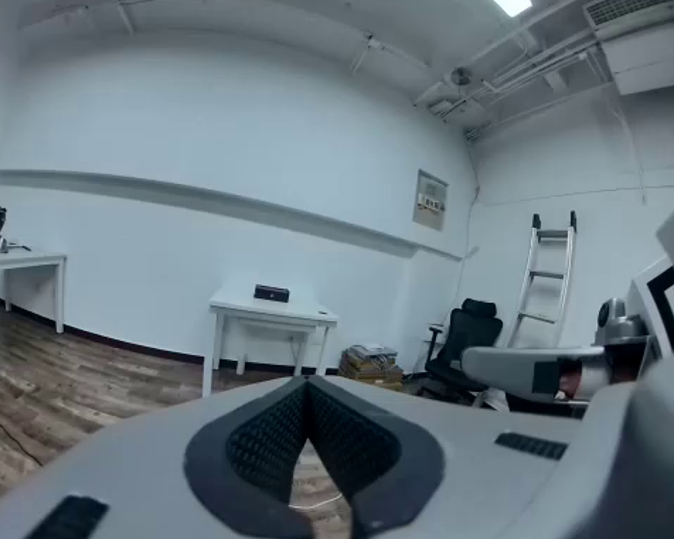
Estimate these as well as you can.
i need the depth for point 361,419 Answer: 6.6 cm
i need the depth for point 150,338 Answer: 144.1 cm
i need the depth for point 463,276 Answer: 250.1 cm
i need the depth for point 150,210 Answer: 139.8 cm
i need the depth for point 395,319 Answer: 233.8 cm
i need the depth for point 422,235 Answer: 222.8 cm
